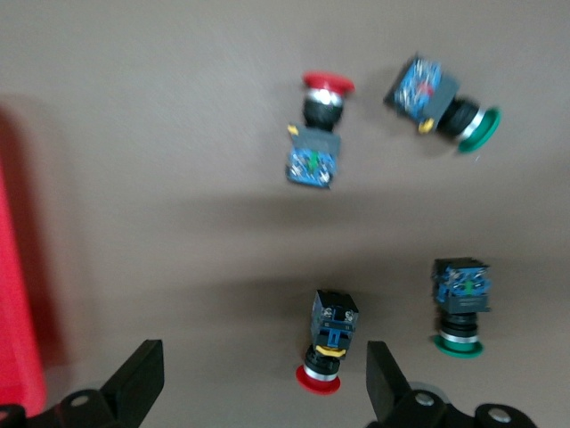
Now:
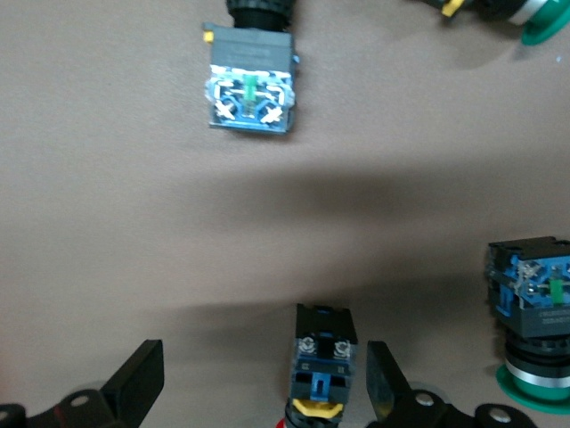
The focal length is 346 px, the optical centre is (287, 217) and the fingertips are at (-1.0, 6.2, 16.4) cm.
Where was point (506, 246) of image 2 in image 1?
[444, 261]
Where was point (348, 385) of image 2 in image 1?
[350, 338]
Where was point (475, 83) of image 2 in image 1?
[432, 165]
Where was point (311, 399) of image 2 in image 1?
[327, 345]
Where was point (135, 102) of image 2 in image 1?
[233, 157]
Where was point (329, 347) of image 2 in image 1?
[342, 314]
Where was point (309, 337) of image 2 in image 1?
[329, 307]
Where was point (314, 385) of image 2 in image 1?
[330, 337]
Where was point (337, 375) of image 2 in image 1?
[344, 331]
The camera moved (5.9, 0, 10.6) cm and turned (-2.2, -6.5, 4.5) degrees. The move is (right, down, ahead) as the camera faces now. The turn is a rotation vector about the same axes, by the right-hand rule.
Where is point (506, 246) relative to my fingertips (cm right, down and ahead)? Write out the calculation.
Match in image 1: (444, 261)
Lens distortion: small
Without the rotation = (444, 261) rotated by (2.2, 6.5, -4.5) degrees = (496, 235)
Shift in y = 235 - 246 = -11 px
Pixels from centre = 235 - 217 = 18 px
Depth = (focal length · move down - pixels from centre · move ahead) / shift = (346 · 0 - 18 · 10.6) / (-11) = (0 - 190.8) / (-11) = -190.8 / (-11) = 17.3 cm
Right of the camera = (x - centre x) · depth / focal length = (506 - 287) · 17.3 / 346 = 11.0 cm
Down from the camera = (y - centre y) · depth / focal length = (246 - 217) · 17.3 / 346 = 1.5 cm
From the fingertips = (right, down, depth) - fingertips = (11.0, 1.5, 17.3) - (-1.0, 6.2, 16.4) = (12.0, -4.7, 0.9) cm
Between the fingers? no
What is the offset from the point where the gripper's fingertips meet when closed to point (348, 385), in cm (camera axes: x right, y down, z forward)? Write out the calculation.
Match in image 1: (350, 338)
Lens distortion: small
Without the rotation = (350, 338) rotated by (2.2, 6.5, -4.5) degrees = (400, 320)
Shift in y = 320 - 385 = -65 px
Pixels from centre = 320 - 217 = 103 px
Depth = (focal length · move down - pixels from centre · move ahead) / shift = (346 · 0 - 103 · 10.6) / (-65) = (0 - 1091.8) / (-65) = -1091.8 / (-65) = 16.8 cm
Right of the camera = (x - centre x) · depth / focal length = (348 - 287) · 16.8 / 346 = 3.0 cm
Down from the camera = (y - centre y) · depth / focal length = (385 - 217) · 16.8 / 346 = 8.2 cm
From the fingertips = (right, down, depth) - fingertips = (3.0, 8.2, 16.8) - (-1.0, 6.2, 16.4) = (4.0, 2.0, 0.4) cm
Between the fingers? no
